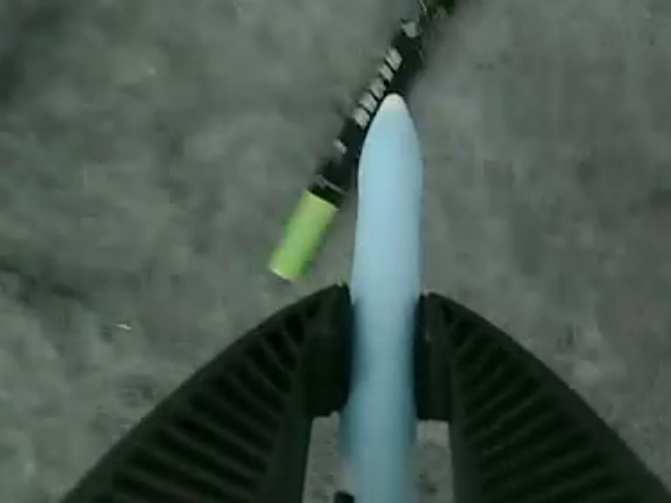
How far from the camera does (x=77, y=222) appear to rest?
0.23 metres

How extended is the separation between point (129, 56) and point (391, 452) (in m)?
0.15

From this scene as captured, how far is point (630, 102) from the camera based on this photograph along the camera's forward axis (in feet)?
0.78

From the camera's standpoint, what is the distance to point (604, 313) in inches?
9.61

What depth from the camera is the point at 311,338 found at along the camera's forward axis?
0.12 meters

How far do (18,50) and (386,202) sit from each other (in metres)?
0.14

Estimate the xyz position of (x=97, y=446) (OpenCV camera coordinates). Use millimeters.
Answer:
(-65, 54, 240)

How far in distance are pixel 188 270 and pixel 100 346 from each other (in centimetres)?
3.1

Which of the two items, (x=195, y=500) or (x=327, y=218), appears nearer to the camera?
(x=195, y=500)

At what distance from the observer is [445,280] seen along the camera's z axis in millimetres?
241

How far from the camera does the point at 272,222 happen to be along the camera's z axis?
0.24m

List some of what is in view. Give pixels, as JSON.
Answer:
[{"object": "blue pen", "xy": [388, 172]}]

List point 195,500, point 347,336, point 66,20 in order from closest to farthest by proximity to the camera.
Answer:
point 195,500
point 347,336
point 66,20

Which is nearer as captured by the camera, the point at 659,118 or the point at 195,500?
the point at 195,500

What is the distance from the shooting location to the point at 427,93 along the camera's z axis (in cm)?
23.5

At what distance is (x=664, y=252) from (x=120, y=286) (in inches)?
6.40

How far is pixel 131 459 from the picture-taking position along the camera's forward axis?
0.10 metres

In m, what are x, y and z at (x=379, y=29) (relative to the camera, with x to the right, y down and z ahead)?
(0.012, -0.065, 0.233)
